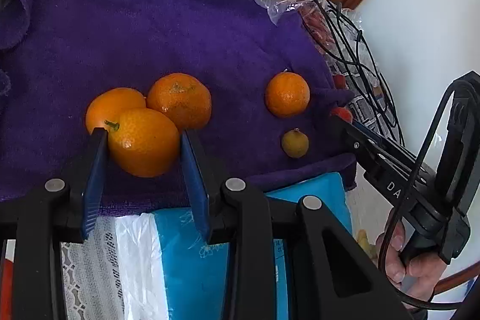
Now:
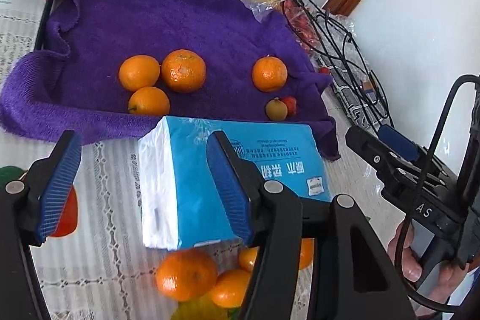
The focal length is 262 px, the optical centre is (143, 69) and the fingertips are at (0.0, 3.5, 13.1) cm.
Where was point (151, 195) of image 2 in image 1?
[135, 300]
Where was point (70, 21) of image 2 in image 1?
[18, 32]
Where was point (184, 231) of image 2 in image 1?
out of view
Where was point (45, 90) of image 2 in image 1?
out of view
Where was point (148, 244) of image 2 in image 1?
out of view
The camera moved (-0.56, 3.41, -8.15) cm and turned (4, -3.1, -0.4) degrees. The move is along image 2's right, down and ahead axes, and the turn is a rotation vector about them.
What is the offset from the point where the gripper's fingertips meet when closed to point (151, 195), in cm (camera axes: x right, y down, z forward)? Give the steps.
In image 1: (135, 300)
Lens distortion: too large to triangulate
Depth ~ 16.5 cm
Right of the camera ~ 0.5 cm
Down from the camera ~ 8.6 cm
From the fingertips = (right, down, depth) - fingertips = (0.5, 8.6, 16.5) - (0.0, 3.5, 13.1) = (0.5, 5.1, 3.4) cm
Would the fingertips close on that exact spot? no
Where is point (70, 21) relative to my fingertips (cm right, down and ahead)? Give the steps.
In image 1: (18, 32)
Lens distortion: too large to triangulate
Depth ~ 25.6 cm
Right of the camera ~ -7.4 cm
Down from the camera ~ -4.8 cm
From the fingertips = (right, down, depth) - fingertips = (-7.4, -4.8, 25.6) - (0.0, 3.5, 13.1) = (-7.4, -8.3, 12.5) cm
Would the fingertips close on that exact spot? no
